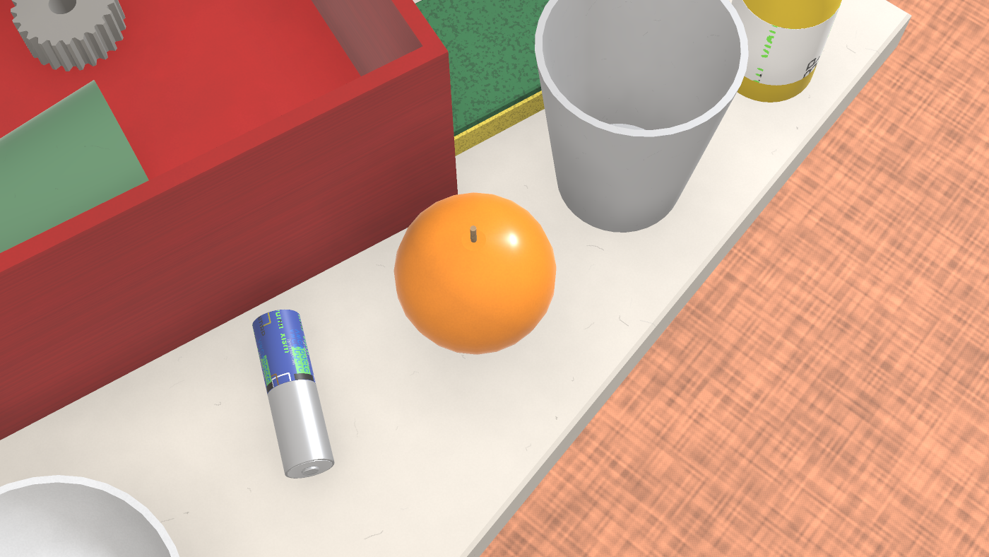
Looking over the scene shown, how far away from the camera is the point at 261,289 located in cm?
56.3

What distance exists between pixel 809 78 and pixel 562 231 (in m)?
0.144

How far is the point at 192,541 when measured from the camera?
0.529 m

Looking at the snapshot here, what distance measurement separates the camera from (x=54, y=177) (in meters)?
0.518

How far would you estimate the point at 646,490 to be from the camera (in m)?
1.208

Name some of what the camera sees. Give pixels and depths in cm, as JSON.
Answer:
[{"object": "battery", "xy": [292, 394], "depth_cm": 53.4}]

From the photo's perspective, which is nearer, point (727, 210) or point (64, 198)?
point (64, 198)

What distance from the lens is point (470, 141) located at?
0.600 m

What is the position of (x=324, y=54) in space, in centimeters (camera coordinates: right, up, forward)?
(-8.3, 11.0, 62.7)

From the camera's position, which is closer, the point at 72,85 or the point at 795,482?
the point at 72,85

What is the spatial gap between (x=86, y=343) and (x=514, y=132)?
0.220 metres

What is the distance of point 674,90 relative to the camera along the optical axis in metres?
0.574

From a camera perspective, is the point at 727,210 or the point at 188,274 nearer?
the point at 188,274

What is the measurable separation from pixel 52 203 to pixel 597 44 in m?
0.239

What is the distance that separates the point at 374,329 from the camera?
0.569 meters

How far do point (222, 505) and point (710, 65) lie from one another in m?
0.276

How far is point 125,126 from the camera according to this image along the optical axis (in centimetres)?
61.0

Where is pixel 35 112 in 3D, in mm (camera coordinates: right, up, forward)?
(-221, 80, 614)
